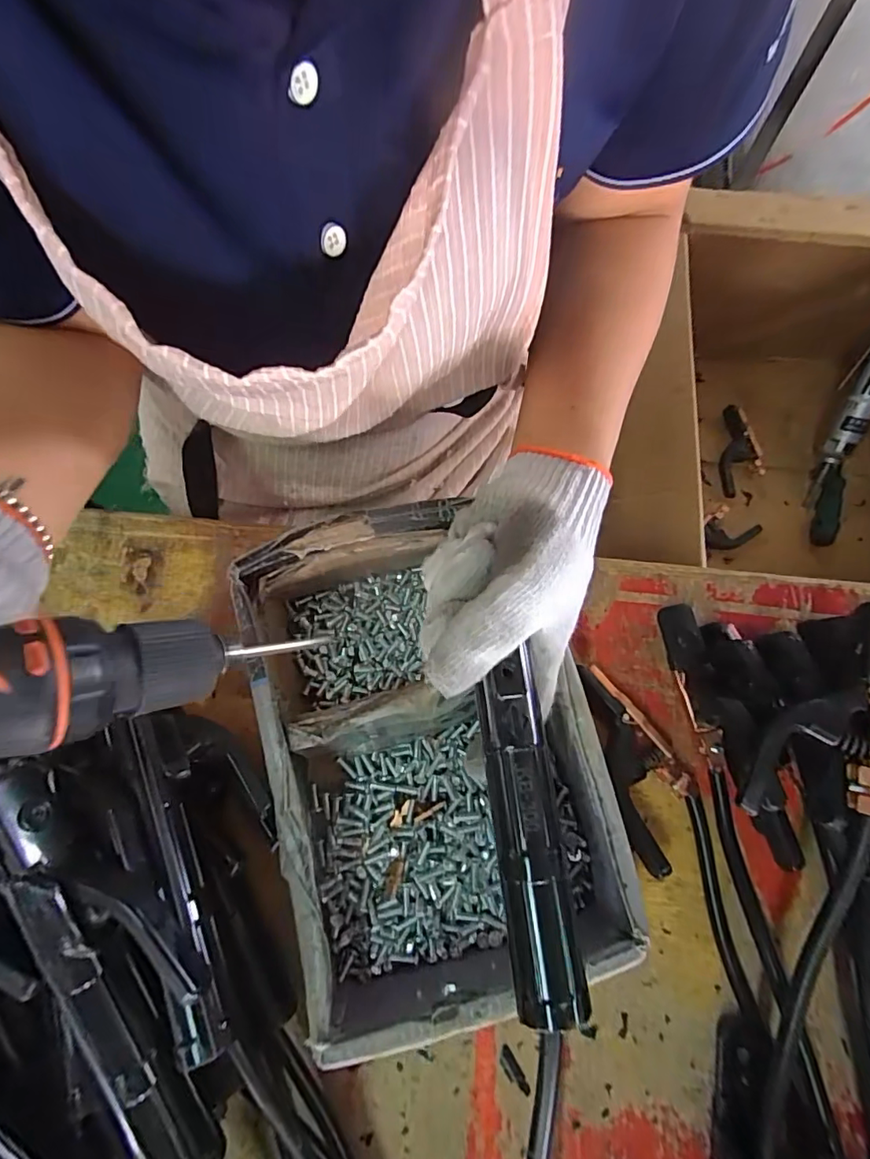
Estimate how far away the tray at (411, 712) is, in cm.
29.9
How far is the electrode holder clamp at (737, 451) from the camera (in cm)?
67.5
